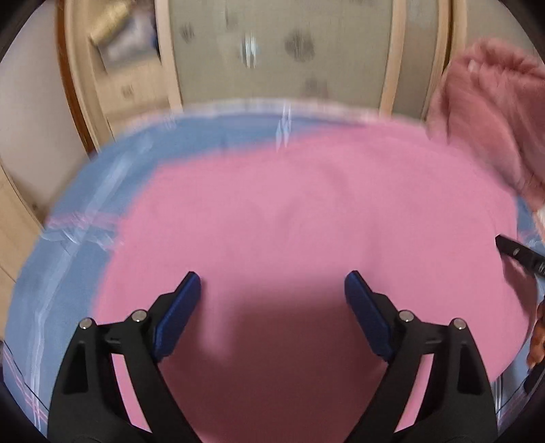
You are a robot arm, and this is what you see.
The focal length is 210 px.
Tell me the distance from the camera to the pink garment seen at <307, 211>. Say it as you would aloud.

fifteen centimetres

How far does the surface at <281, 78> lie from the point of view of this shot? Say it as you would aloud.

fifty-nine centimetres

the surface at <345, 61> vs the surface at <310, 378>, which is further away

the surface at <345, 61>

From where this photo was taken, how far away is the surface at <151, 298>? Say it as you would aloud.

eleven centimetres

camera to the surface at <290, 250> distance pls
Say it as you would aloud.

thirteen centimetres

